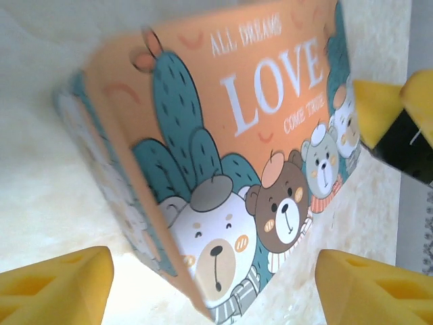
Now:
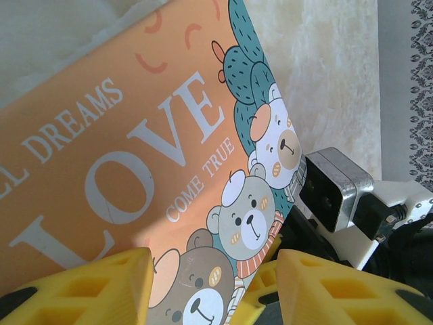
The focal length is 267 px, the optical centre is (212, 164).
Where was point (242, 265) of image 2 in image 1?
[314, 200]
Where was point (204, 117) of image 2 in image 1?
[313, 71]
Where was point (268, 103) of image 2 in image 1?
[345, 86]
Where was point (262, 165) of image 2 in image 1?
[336, 130]
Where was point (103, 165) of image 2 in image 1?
[265, 66]
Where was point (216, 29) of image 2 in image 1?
[327, 20]
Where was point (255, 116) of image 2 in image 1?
[337, 90]
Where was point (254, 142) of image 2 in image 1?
[334, 109]
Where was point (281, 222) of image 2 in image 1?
[340, 185]
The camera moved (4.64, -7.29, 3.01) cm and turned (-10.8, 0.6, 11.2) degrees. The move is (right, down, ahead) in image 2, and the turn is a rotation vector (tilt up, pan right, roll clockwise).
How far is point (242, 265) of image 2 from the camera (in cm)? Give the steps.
Same point in image 1: (314, 200)
Lens distortion: small
Corrected for the turn = (314, 200) rotated by (10.8, -0.6, -11.2) degrees = (311, 130)
Shift in y = 130 - 265 = -135 px
Pixels from centre = 130 - 164 = -34 px
Depth = (focal length · move down - pixels from centre · move ahead) / shift = (267 · (-7.29) - (-34) · 3.01) / (-135) = (-1946.43 - (-102.34)) / (-135) = -1844.09 / (-135) = 13.7 cm
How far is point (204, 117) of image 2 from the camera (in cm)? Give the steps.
Same point in image 1: (313, 71)
Lens distortion: small
Corrected for the turn = (313, 71) rotated by (10.8, -0.6, -11.2) degrees = (292, -10)
Shift in y = -10 - 117 = -127 px
Pixels from centre = -10 - 164 = -174 px
Depth = (focal length · move down - pixels from centre · move ahead) / shift = (267 · (-7.29) - (-174) · 3.01) / (-127) = (-1946.43 - (-523.74)) / (-127) = -1422.69 / (-127) = 11.2 cm
